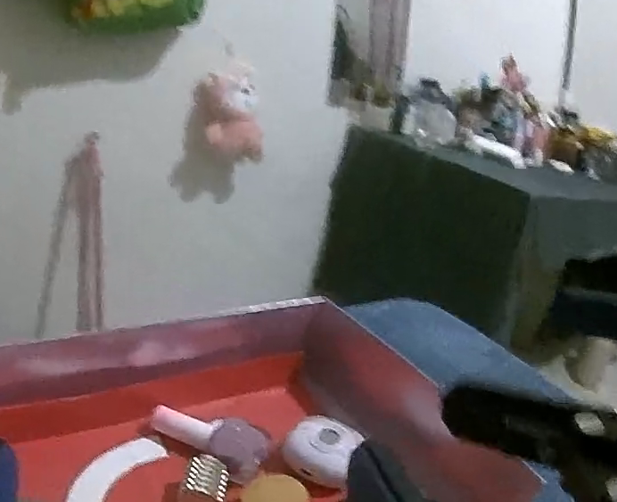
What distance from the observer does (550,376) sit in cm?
199.6

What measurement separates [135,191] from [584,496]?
4.503ft

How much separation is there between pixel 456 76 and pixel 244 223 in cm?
96.8

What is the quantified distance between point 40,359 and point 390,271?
1.312 metres

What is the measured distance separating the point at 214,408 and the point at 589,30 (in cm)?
251.9

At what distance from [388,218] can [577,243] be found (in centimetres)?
54.5

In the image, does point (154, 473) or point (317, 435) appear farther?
point (317, 435)

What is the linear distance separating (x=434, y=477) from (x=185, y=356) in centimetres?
18.5

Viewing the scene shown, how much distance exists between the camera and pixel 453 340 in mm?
544

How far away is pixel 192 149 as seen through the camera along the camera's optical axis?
141.6cm

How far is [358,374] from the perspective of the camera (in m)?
0.384

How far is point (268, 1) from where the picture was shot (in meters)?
1.390

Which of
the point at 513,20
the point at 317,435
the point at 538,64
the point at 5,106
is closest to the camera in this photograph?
the point at 317,435

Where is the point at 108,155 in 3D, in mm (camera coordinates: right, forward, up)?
(-487, 1290, 245)

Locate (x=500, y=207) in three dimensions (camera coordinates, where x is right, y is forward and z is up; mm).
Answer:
(453, 1232, 106)

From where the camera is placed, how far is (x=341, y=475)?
31.0 cm

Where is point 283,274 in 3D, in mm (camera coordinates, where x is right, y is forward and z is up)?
(-80, 1739, -72)

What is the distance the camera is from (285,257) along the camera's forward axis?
5.648 feet

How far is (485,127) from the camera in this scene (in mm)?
1752

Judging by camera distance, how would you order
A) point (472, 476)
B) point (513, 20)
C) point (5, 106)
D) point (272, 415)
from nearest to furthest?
point (472, 476) < point (272, 415) < point (5, 106) < point (513, 20)

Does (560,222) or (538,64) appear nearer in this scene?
(560,222)

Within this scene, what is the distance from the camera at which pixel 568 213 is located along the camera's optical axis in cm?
129.2

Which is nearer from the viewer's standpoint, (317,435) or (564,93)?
(317,435)
